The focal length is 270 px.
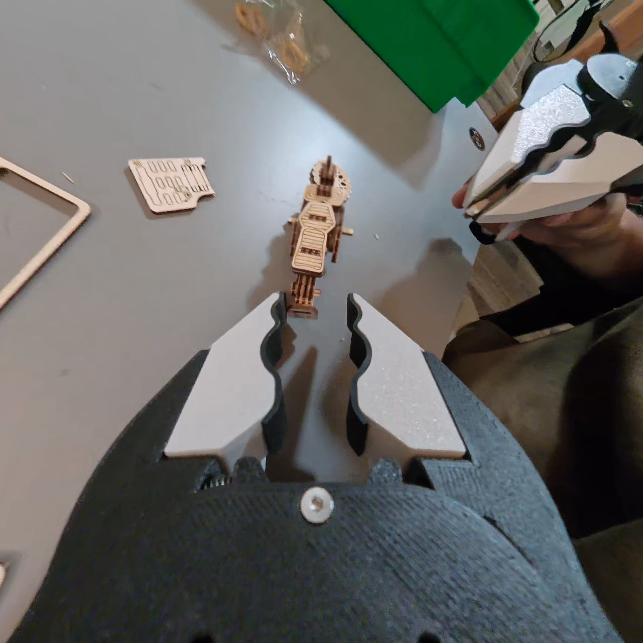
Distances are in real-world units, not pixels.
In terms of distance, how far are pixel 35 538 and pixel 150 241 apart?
11.9cm

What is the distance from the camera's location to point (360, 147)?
0.229m

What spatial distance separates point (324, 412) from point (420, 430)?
0.307ft

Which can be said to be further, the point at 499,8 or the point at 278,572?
the point at 499,8

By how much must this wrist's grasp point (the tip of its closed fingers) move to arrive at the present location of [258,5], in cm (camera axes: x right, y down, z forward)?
(-4.3, -20.1, 3.2)

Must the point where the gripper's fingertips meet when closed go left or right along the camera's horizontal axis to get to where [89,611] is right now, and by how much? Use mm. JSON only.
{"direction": "left", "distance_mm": 33}

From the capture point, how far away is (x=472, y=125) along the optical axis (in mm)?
361

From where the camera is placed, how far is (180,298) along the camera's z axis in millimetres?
131

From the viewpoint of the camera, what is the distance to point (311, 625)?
0.038 meters

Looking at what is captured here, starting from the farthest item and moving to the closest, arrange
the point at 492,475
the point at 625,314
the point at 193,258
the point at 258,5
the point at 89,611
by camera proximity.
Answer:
the point at 625,314
the point at 258,5
the point at 193,258
the point at 492,475
the point at 89,611

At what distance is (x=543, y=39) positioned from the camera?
359.8 centimetres

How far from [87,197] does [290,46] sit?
192mm

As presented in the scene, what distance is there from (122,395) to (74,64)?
16.2cm

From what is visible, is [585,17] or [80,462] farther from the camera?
[585,17]

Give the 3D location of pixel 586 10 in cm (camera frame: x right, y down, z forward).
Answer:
(98.9, -115.7, 100.5)

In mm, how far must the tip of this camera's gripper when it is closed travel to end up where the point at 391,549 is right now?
120

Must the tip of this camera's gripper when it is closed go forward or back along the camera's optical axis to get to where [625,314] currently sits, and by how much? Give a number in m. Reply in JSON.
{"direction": "forward", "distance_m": 0.060}

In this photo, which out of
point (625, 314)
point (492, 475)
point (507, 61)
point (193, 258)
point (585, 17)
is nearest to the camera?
point (492, 475)

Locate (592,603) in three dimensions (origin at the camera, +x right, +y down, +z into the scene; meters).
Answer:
(0.043, 0.045, 0.043)

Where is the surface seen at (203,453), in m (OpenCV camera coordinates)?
(-0.027, 0.031, 0.063)

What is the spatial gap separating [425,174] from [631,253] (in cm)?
20.9

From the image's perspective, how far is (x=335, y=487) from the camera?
2.08 inches

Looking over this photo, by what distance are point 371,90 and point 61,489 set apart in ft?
1.162

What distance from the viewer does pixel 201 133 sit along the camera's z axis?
6.20 inches

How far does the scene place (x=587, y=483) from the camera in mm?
158

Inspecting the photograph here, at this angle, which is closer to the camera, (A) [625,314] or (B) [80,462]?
(B) [80,462]

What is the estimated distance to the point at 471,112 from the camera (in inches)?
14.60
